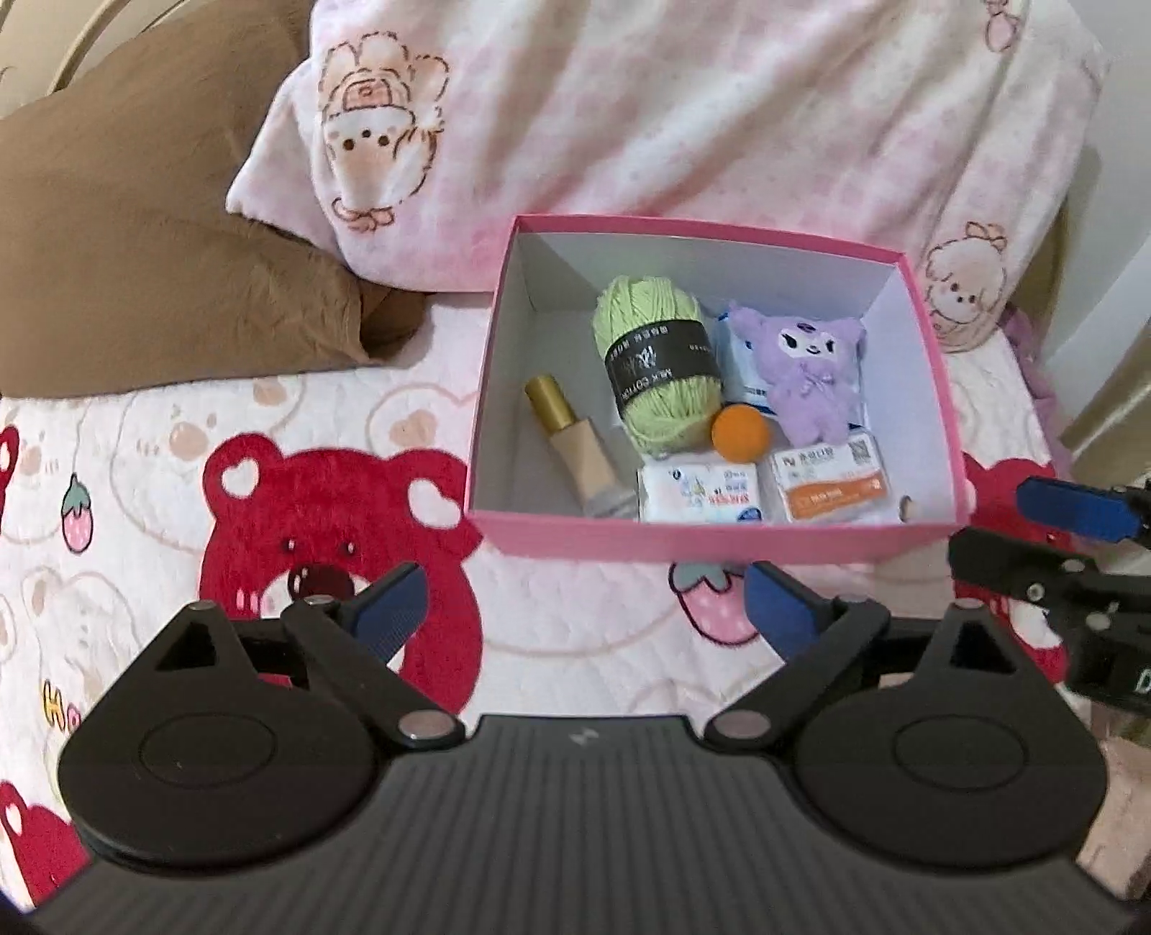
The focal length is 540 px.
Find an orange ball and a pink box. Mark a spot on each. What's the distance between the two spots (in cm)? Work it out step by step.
Orange ball: pixel (741, 433), depth: about 33.4 cm
Pink box: pixel (561, 261), depth: about 36.7 cm
Offset across the image: about 16.9 cm
Depth offset = 36.7 - 33.4 = 3.3 cm
Straight-line distance = sqrt(offset across the image^2 + depth offset^2) = sqrt(16.9^2 + 3.3^2) = 17.2 cm
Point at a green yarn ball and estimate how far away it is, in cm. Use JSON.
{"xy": [669, 417], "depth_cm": 32.7}
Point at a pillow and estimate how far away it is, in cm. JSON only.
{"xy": [129, 277], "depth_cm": 33.8}
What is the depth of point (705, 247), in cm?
33.9
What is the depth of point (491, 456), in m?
0.305
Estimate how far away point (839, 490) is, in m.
0.328
